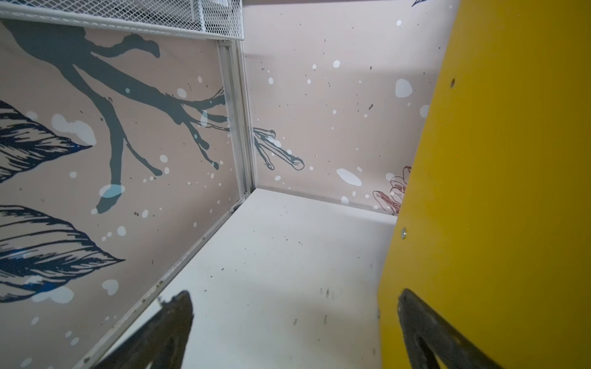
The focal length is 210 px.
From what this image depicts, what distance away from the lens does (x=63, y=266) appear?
0.819 ft

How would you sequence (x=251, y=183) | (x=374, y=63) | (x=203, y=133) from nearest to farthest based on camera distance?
(x=374, y=63) → (x=203, y=133) → (x=251, y=183)

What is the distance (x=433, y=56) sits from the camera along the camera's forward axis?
1.185 feet

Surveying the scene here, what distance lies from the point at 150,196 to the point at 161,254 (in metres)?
0.105

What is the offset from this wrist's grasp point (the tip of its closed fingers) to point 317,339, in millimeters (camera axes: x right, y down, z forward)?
(29, 134, 164)

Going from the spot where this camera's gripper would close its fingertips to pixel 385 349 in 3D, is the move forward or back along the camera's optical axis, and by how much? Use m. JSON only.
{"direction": "forward", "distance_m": 0.136}

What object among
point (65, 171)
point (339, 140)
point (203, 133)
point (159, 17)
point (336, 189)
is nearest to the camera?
point (65, 171)

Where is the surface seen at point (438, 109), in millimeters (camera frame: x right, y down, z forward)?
(112, -51, 160)

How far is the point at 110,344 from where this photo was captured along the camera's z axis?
0.296 m

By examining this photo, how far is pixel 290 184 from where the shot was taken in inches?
22.20

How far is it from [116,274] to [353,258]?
14.54 inches

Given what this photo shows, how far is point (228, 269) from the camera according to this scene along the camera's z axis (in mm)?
343

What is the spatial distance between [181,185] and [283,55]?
0.319 meters

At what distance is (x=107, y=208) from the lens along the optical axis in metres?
0.286

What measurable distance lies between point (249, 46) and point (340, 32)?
194mm

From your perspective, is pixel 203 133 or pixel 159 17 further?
pixel 203 133

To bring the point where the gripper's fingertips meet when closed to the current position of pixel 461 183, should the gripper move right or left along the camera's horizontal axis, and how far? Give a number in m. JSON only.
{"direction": "right", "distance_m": 0.096}

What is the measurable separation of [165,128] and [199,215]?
0.185 m

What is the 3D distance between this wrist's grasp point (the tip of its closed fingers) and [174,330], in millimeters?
48

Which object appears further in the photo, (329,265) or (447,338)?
(329,265)

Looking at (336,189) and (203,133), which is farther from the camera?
(336,189)

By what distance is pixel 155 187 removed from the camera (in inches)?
13.73

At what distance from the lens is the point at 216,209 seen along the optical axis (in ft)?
1.658

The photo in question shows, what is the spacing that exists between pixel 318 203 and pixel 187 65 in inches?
14.49

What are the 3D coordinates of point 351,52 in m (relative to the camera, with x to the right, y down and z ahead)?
(0.109, -0.227, 0.396)

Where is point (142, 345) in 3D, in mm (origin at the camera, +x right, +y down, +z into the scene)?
(-48, 49, 65)

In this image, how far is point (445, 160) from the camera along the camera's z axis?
141mm
